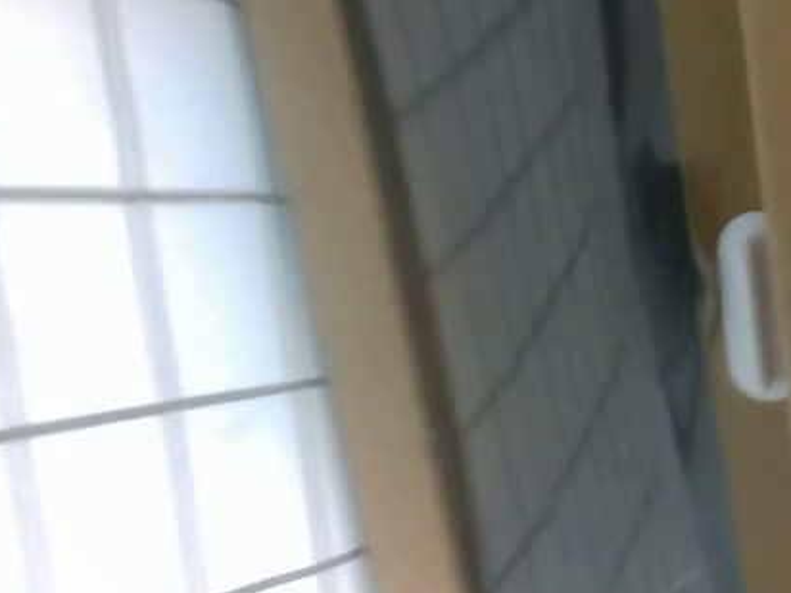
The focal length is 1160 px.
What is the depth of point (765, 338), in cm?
23.9
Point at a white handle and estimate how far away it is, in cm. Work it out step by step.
Position in the image: (755, 355)
Edges: (737, 219), (761, 400)
Size in pixels = √((761 − 737)² + (400 − 219)²) = 183 px
Real size ≈ 3.8 cm
Distance = focal length × real size ÷ size in pixels = 1160 × 3.8 ÷ 183 = 24.1 cm
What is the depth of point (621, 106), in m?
0.250
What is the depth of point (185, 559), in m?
0.273
